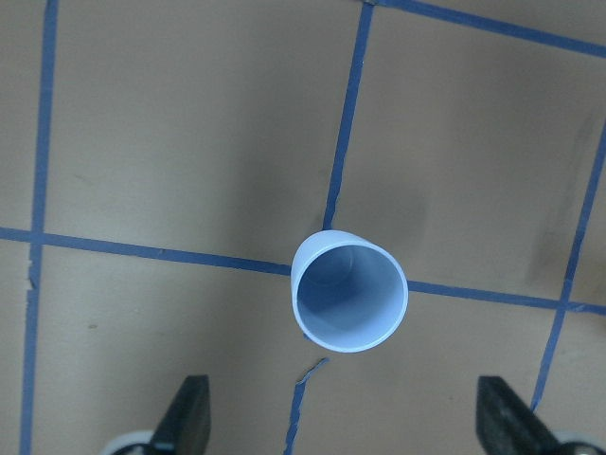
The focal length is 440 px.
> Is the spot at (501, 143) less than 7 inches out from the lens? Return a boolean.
False
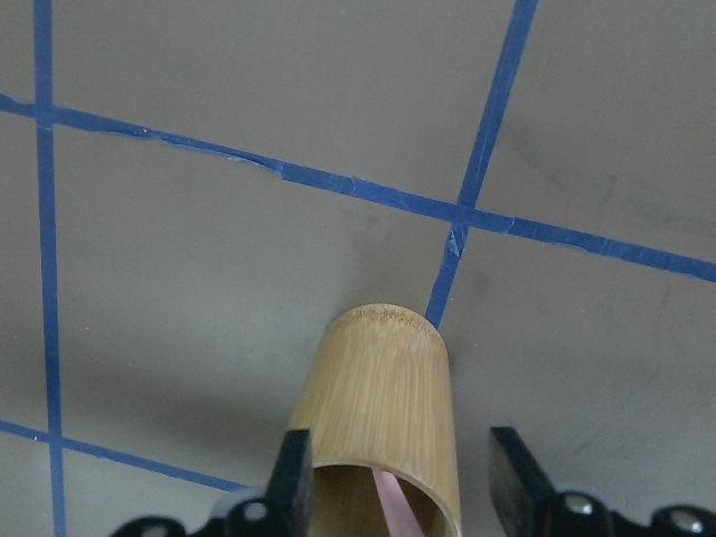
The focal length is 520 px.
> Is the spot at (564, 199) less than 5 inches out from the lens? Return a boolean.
False
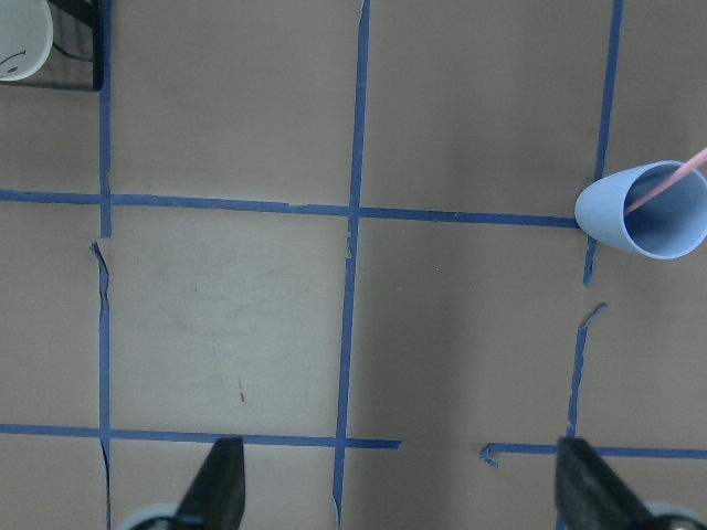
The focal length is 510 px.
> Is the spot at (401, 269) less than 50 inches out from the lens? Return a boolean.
True
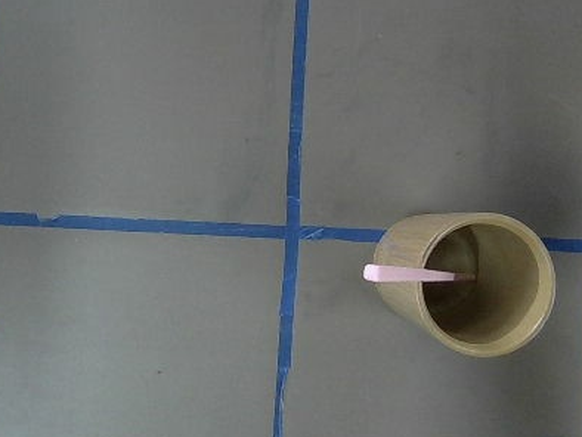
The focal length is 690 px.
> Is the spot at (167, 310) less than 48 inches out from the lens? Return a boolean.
True
